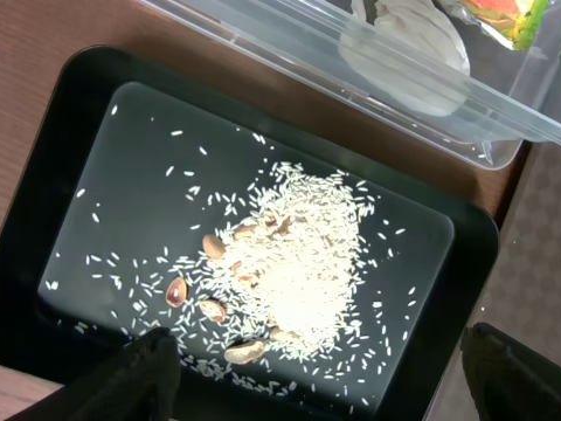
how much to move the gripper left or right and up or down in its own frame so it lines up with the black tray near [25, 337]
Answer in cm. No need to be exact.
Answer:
left: 18 centimetres and down: 10 centimetres
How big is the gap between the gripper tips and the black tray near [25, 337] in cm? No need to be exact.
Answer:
23 centimetres
